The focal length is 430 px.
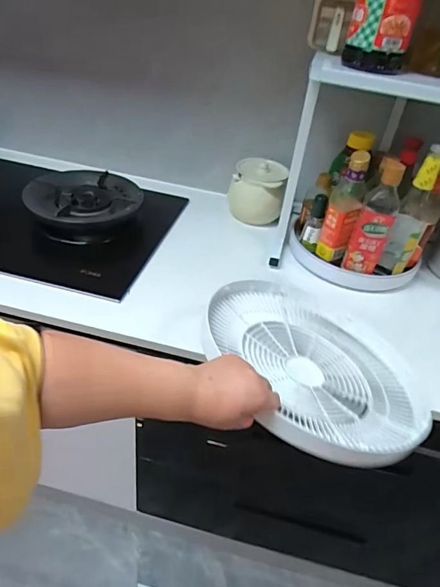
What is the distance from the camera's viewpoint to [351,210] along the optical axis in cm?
83.9

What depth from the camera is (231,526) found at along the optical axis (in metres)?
1.176

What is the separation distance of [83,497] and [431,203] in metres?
1.196

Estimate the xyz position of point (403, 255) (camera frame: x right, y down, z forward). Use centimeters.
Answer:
(36.7, -7.5, 85.9)

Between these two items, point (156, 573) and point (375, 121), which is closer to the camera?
point (375, 121)

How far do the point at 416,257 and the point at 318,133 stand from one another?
0.341 meters

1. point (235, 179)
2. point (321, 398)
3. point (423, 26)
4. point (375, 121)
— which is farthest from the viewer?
point (235, 179)

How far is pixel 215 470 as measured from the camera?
1.084 meters

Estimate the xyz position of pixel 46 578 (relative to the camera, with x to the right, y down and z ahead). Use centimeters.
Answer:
(-46.2, 76.0, 114.6)

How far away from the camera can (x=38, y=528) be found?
1221 millimetres

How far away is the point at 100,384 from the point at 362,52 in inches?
25.87

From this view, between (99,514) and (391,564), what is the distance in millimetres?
829

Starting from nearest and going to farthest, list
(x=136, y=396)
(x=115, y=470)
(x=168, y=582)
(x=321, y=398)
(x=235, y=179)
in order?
(x=136, y=396) → (x=321, y=398) → (x=235, y=179) → (x=168, y=582) → (x=115, y=470)

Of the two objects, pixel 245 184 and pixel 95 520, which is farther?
pixel 95 520

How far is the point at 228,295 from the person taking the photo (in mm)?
696

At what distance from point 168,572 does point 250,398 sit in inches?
38.70

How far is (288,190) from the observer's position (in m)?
0.921

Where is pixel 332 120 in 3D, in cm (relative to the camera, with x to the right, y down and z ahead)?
(22.4, -34.6, 85.8)

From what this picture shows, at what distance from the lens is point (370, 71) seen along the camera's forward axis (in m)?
0.717

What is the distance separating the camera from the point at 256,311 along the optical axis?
718 mm

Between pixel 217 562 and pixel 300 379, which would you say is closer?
pixel 300 379

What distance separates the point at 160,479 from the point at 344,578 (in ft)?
1.948

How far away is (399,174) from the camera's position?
76.3 cm
